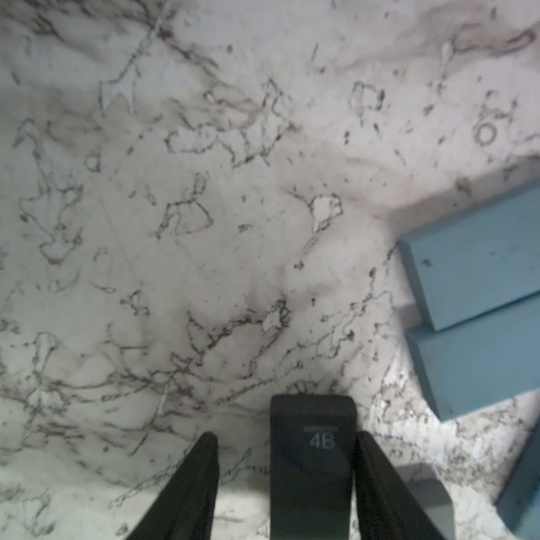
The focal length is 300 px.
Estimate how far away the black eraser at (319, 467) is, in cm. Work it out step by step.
Actual span ≈ 2.3 cm
Opposite edges: (270, 467), (352, 467)
Apparent span = 352 − 270 = 82 px
Depth = focal length × actual span / apparent span = 300 × 2.3 / 82 = 8.4 cm
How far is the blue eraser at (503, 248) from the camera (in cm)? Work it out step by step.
Actual span ≈ 2.6 cm
Opposite edges: (485, 203), (523, 296)
Apparent span = √((523 − 485)² + (296 − 203)²) = 100 px
Depth = focal length × actual span / apparent span = 300 × 2.6 / 100 = 7.8 cm
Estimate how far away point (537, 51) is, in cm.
7.5
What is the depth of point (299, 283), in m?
0.09
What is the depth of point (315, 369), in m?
0.09
